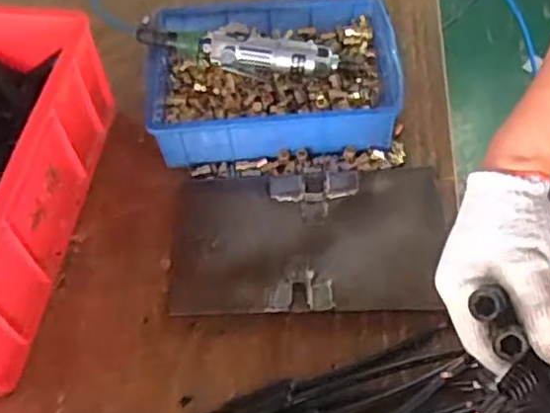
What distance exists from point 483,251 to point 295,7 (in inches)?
19.67

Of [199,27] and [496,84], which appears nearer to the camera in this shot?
[199,27]

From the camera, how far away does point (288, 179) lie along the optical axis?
2.434 feet

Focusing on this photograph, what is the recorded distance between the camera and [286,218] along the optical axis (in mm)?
722

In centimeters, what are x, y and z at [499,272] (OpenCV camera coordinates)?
(15.0, 4.4, 42.1)

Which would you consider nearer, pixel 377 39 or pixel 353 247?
pixel 353 247

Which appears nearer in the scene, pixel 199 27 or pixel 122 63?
pixel 199 27

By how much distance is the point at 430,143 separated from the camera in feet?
2.57

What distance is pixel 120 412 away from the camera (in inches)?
24.90

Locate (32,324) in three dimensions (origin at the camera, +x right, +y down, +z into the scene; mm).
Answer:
(-250, 122, 674)

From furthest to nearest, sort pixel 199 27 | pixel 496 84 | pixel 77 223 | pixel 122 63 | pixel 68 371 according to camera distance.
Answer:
pixel 496 84
pixel 122 63
pixel 199 27
pixel 77 223
pixel 68 371

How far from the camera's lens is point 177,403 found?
0.63 metres

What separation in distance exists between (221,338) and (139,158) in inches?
10.18

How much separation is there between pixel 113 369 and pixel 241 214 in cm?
21.3

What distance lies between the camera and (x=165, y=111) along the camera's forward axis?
78.3cm

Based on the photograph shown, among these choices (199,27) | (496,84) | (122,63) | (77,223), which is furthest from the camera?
(496,84)

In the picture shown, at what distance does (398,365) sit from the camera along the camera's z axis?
2.012ft

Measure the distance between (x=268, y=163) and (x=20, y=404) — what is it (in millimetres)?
370

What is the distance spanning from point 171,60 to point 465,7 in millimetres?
1507

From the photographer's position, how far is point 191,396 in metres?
0.63

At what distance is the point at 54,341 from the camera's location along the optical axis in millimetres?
684

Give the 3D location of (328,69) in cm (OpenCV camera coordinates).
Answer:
(6.6, -16.7, 78.6)

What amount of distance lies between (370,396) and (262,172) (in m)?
0.31
